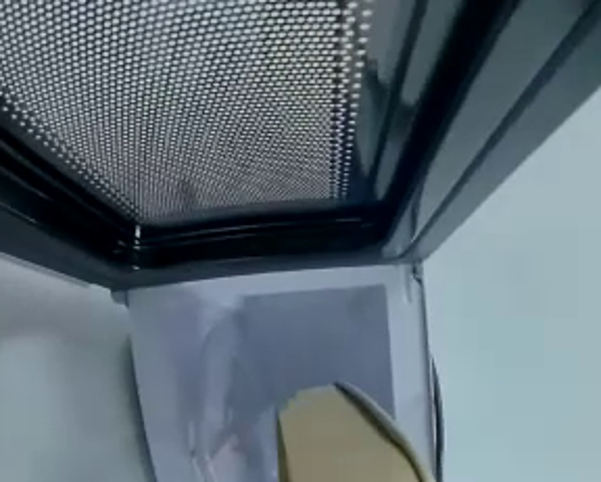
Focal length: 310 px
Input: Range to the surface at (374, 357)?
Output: 23.4 cm
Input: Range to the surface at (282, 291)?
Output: 26.1 cm
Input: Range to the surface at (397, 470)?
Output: 7.7 cm
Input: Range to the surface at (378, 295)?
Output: 24.2 cm
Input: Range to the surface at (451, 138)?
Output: 9.9 cm
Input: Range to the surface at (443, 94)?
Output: 8.9 cm
